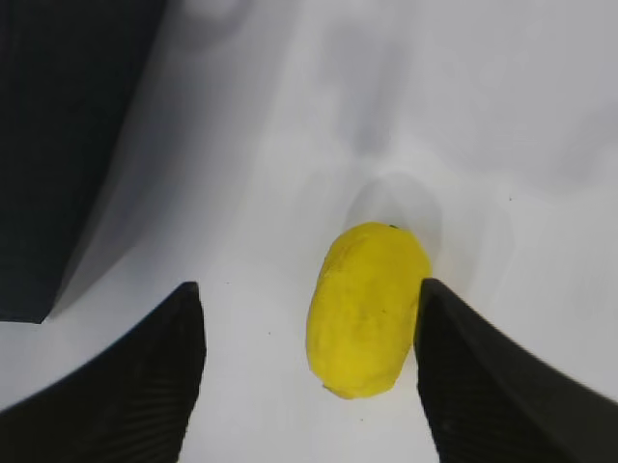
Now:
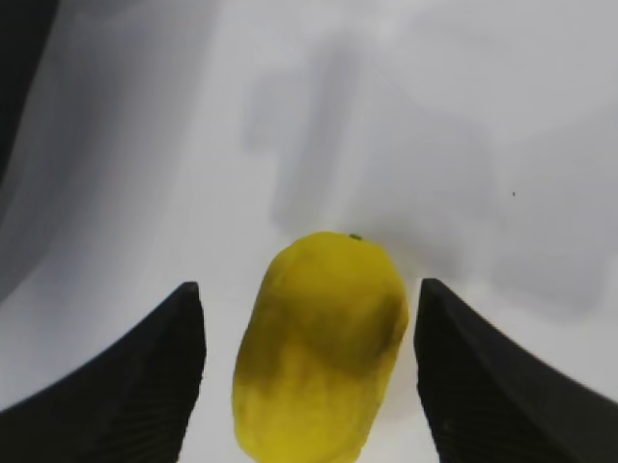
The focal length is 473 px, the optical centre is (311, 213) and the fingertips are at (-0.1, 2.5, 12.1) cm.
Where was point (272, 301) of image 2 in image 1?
[333, 271]
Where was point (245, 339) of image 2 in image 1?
[316, 293]
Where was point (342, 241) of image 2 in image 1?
[384, 230]
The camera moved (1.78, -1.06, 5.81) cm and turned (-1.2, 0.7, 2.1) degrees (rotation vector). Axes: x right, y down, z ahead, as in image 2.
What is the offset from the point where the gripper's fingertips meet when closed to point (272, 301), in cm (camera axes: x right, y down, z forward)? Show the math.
Match in image 1: (333, 271)
Lens distortion: small
Corrected for the turn = (333, 271) rotated by (1.2, -0.7, -2.1) degrees = (329, 260)
Shift in x = 329 − 272 = 57 px
Pixels from centre = 329 − 311 = 18 px
Depth = (focal length × move right − pixels from centre × move ahead) / shift = (473 × 1.78 − 18 × 5.81) / 57 = (841.94 − 104.58) / 57 = 737.36 / 57 = 12.9 cm
Right of the camera = (x − centre x) × depth / focal length = (272 − 311) × 12.9 / 473 = -1.1 cm
Down from the camera = (y − centre y) × depth / focal length = (301 − 213) × 12.9 / 473 = 2.4 cm
Offset = (right, down, depth) − fingertips = (-1.1, 2.4, 12.9) − (-0.1, 2.5, 12.1) = (-1.0, -0.1, 0.8) cm
Is that point where the fingertips would close? maybe
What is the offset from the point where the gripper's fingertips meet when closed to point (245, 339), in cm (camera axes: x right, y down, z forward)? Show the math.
Match in image 1: (316, 293)
Lens distortion: small
Corrected for the turn = (316, 293) rotated by (1.2, -0.7, -2.1) degrees = (313, 283)
Shift in x = 313 − 245 = 68 px
Pixels from centre = 313 − 311 = 2 px
Depth = (focal length × move right − pixels from centre × move ahead) / shift = (473 × 1.78 − 2 × 5.81) / 68 = (841.94 − 11.62) / 68 = 830.32 / 68 = 12.2 cm
Right of the camera = (x − centre x) × depth / focal length = (245 − 311) × 12.2 / 473 = -1.7 cm
Down from the camera = (y − centre y) × depth / focal length = (339 − 213) × 12.2 / 473 = 3.2 cm
Offset = (right, down, depth) − fingertips = (-1.7, 3.2, 12.2) − (-0.1, 2.5, 12.1) = (-1.6, 0.7, 0.1) cm
Is that point where the fingertips would close? yes
